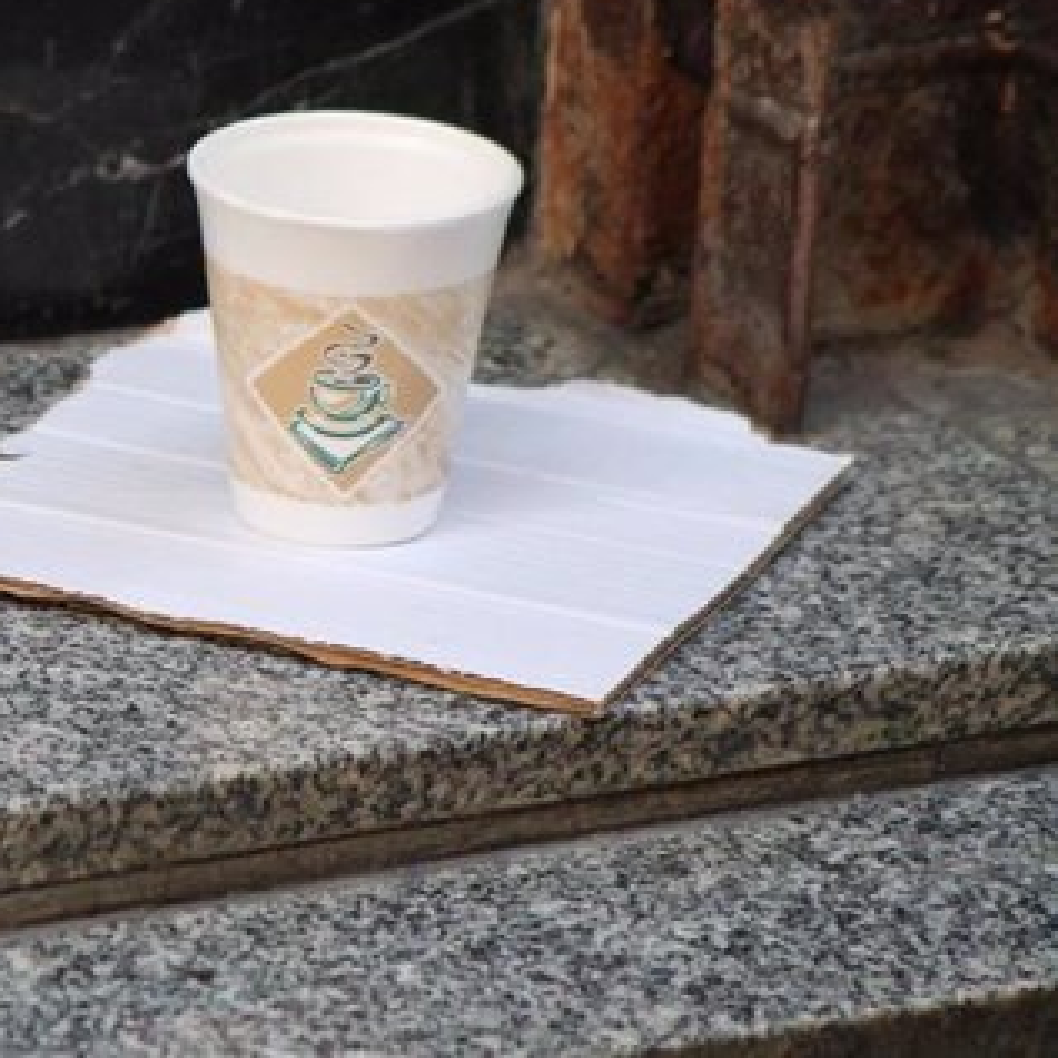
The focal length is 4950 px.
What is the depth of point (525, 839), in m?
1.15
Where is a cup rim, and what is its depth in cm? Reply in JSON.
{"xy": [368, 121], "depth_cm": 122.0}
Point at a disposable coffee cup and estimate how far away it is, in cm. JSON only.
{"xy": [348, 312], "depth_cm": 115.5}
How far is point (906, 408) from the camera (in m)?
1.29
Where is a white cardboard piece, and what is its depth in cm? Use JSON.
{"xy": [428, 609], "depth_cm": 116.9}
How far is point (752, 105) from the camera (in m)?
1.25
